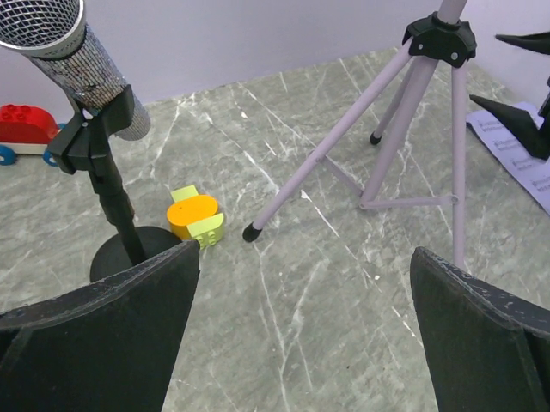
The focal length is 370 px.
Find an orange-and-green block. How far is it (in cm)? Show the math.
Position in the image: (194, 216)
Opposite edges: (173, 203), (223, 234)
Span in pixels = √((223 − 173)² + (234 − 203)²) = 59 px
True span ≈ 7.4 cm
Depth = focal length × true span / span in pixels = 370 × 7.4 / 59 = 46.4 cm
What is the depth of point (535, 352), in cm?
6.5
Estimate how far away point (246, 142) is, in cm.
60.6
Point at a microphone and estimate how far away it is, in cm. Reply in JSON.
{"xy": [39, 27], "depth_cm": 18.5}
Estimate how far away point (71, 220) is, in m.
0.469
